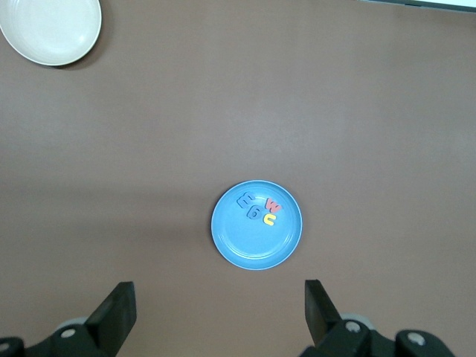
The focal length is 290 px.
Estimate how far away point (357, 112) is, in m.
0.64
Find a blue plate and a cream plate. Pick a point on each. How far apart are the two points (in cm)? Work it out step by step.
Blue plate: at (256, 249), depth ~ 64.4 cm
Cream plate: at (50, 26), depth ~ 59.0 cm
Offset in the image plane ~ 64.0 cm
Depth offset = 64.4 - 59.0 = 5.4 cm
Distance = sqrt(offset in the image plane**2 + depth offset**2) = sqrt(64.0**2 + 5.4**2) = 64.2 cm
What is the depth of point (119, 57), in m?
0.60
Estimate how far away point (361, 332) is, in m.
0.10
